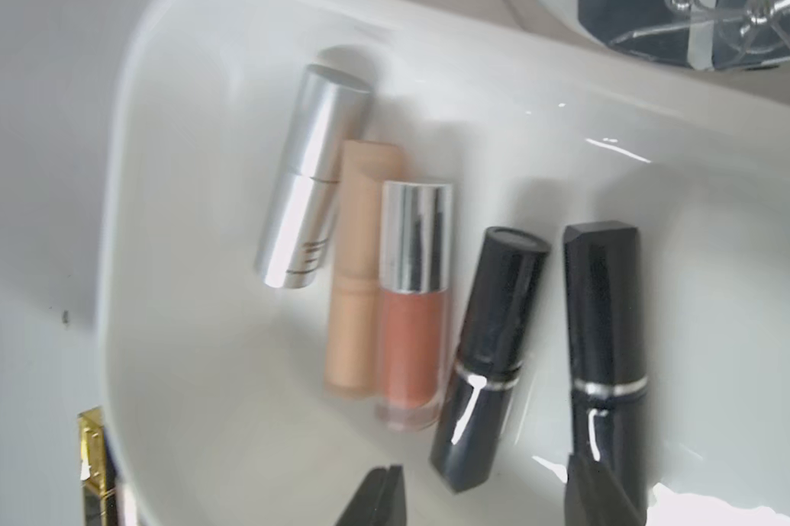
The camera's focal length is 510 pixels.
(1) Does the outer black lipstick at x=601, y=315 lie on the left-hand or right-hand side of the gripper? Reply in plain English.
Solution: I'm going with right.
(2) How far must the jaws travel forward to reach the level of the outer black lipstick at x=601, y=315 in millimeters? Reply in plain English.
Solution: Looks like 38 mm.
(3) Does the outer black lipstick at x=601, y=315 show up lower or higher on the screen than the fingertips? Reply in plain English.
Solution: In the shot, the outer black lipstick at x=601, y=315 appears higher than the fingertips.
